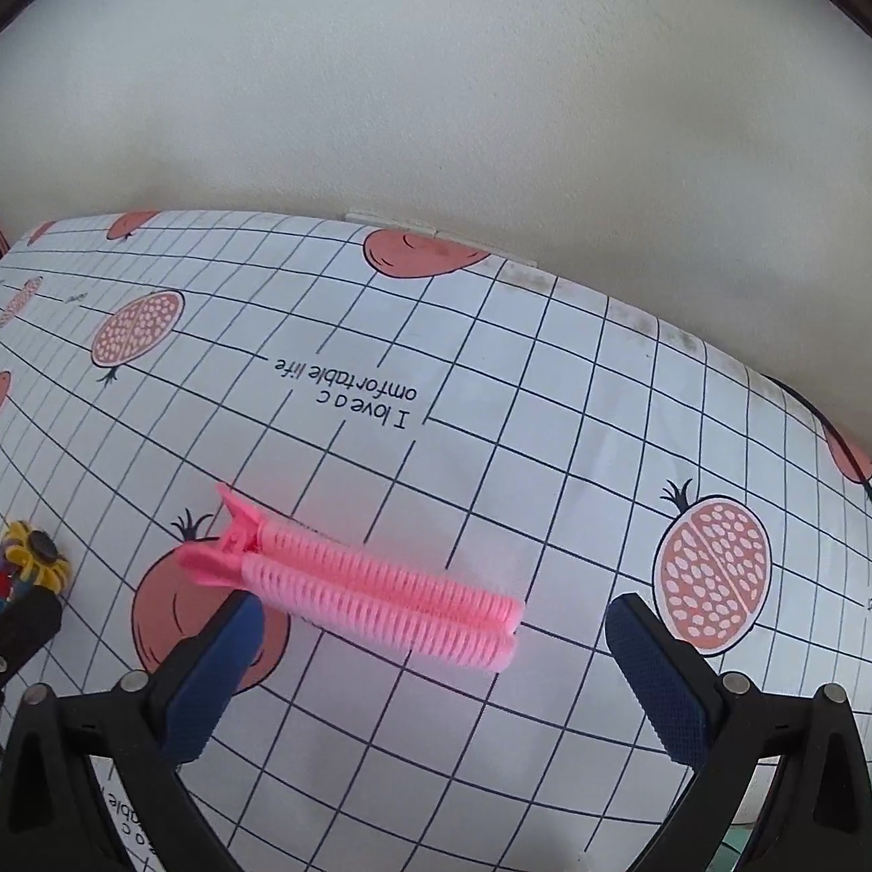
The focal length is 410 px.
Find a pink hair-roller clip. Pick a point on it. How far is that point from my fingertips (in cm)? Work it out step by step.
Where the fingertips would meet: pixel (433, 586), depth ≈ 12.9 cm
Pink hair-roller clip: pixel (356, 591), depth ≈ 12.0 cm
Ahead = object depth - fingertip depth = 12.0 - 12.9 = -0.9 cm
Right of the fingertips ≈ -2.3 cm
Down from the fingertips ≈ -0.1 cm
Straight-line distance = sqrt(ahead^2 + right^2 + down^2) = sqrt((-0.9)^2 + (-2.3)^2 + (-0.1)^2) = 2.5 cm
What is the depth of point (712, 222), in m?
0.177
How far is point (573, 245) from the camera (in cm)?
24.7
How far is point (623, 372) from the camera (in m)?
0.171
